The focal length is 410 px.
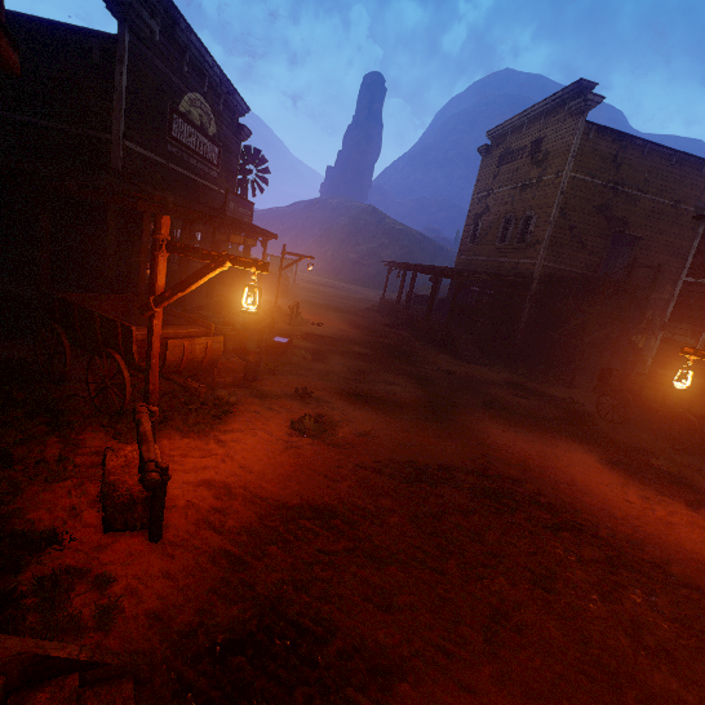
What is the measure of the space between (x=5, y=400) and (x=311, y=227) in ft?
249

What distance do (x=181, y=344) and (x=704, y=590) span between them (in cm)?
842

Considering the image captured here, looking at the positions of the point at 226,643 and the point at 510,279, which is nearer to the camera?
the point at 226,643

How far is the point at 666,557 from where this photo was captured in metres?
6.09

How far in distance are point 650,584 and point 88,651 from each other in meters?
6.45

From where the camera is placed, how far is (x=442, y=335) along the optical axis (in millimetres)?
19737

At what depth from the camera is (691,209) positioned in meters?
20.1

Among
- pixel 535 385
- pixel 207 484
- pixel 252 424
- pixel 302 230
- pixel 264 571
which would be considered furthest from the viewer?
pixel 302 230

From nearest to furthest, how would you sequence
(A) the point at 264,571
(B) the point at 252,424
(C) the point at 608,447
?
(A) the point at 264,571 → (B) the point at 252,424 → (C) the point at 608,447

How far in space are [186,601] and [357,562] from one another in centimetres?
185

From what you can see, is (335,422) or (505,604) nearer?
(505,604)

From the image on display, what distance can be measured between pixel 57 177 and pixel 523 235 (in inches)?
786

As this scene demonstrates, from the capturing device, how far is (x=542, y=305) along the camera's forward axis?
786 inches

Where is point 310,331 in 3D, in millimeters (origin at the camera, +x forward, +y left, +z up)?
(18094, 1812, 897)

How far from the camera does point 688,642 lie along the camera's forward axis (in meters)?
4.49

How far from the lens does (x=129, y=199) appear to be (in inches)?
363

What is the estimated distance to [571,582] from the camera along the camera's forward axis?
5.10 m

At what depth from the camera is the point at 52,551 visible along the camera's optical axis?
13.3 feet

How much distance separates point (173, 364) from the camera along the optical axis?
6794 mm

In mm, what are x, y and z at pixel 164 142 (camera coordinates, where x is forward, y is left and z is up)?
(13134, 5803, 6471)

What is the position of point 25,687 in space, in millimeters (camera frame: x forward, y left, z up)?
(2621, 2096, -2152)

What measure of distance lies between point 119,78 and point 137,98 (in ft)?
2.69
